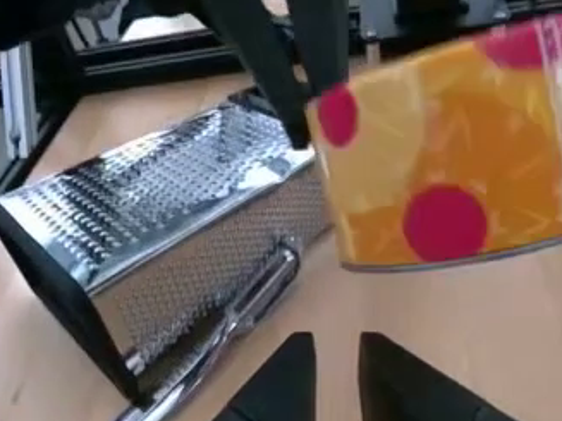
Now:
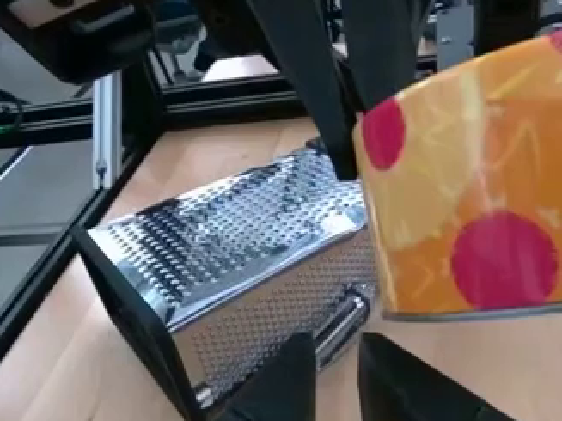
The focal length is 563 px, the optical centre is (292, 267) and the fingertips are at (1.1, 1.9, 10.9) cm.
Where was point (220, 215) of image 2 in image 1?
[145, 178]
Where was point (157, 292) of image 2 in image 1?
[74, 257]
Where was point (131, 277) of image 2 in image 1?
[47, 244]
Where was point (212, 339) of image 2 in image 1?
[136, 301]
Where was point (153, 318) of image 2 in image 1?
[72, 284]
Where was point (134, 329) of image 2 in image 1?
[58, 298]
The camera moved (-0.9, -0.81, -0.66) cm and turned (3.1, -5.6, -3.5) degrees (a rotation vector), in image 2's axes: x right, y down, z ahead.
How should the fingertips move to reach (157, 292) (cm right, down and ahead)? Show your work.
In image 1: (74, 257)
Lens distortion: small
Corrected for the turn = (74, 257) rotated by (-3.1, 5.6, 3.5) degrees = (135, 276)
Parallax in x = 135 - 157 = -22 px
Pixels from centre = 135 - 292 = -157 px
Depth = (focal length * move right - pixels from centre * move ahead) / parallax = (563 * (-0.9) - (-157) * (-0.66)) / (-22) = (-506.7 - 103.62) / (-22) = -610.32 / (-22) = 27.7 cm
Right of the camera = (x - centre x) * depth / focal length = (157 - 292) * 27.7 / 563 = -6.6 cm
Down from the camera = (y - centre y) * depth / focal length = (292 - 267) * 27.7 / 563 = 1.2 cm
Offset = (right, down, depth) - fingertips = (-6.6, 1.2, 27.7) - (1.1, 1.9, 10.9) = (-7.7, -0.7, 16.8) cm
Between the fingers? no
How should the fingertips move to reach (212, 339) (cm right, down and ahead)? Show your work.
In image 1: (136, 301)
Lens distortion: small
Corrected for the turn = (136, 301) rotated by (-3.1, 5.6, 3.5) degrees = (191, 323)
Parallax in x = 191 - 212 = -21 px
Pixels from centre = 191 - 292 = -101 px
Depth = (focal length * move right - pixels from centre * move ahead) / parallax = (563 * (-0.9) - (-101) * (-0.66)) / (-21) = (-506.7 - 66.66) / (-21) = -573.36 / (-21) = 27.3 cm
Right of the camera = (x - centre x) * depth / focal length = (212 - 292) * 27.3 / 563 = -3.9 cm
Down from the camera = (y - centre y) * depth / focal length = (339 - 267) * 27.3 / 563 = 3.5 cm
Offset = (right, down, depth) - fingertips = (-3.9, 3.5, 27.3) - (1.1, 1.9, 10.9) = (-5.0, 1.6, 16.4) cm
Between the fingers? no
